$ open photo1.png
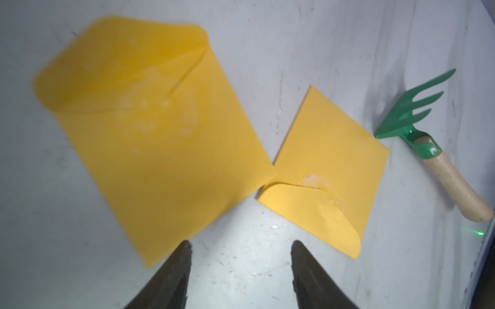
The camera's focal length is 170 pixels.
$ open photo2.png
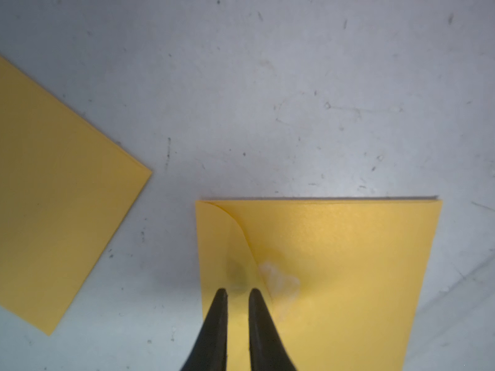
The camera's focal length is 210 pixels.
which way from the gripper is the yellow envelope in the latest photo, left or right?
Left.
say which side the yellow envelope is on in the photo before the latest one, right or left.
Left.
